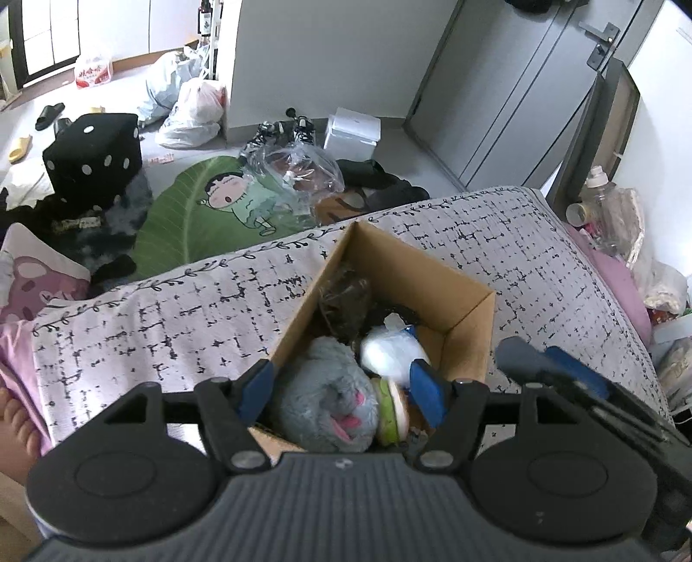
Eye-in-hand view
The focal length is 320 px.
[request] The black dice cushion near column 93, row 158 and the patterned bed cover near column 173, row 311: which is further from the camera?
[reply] the black dice cushion
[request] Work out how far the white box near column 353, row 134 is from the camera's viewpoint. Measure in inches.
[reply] 44 inches
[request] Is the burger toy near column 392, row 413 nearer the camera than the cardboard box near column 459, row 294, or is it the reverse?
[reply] the burger toy
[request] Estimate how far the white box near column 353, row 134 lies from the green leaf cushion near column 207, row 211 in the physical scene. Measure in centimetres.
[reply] 61 centimetres
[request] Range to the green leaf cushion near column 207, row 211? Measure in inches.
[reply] 36 inches
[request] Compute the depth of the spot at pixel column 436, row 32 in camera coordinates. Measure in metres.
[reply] 1.05 metres
